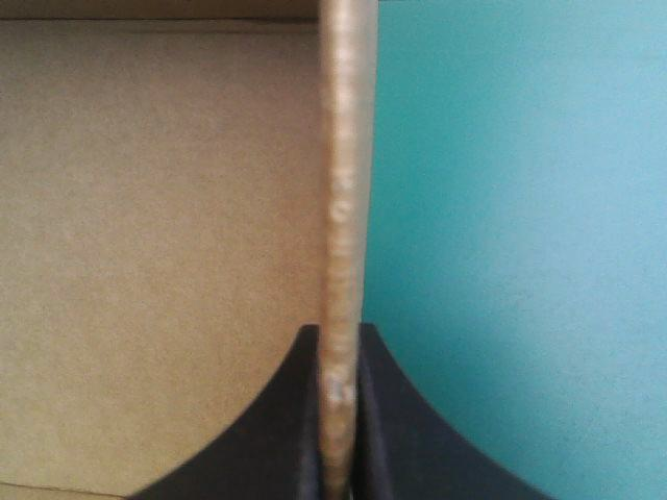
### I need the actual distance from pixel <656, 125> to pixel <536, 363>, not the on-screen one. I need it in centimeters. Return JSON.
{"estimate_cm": 17.1}

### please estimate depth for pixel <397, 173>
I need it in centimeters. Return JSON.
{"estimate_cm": 38.9}

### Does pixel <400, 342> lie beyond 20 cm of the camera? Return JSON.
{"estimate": true}

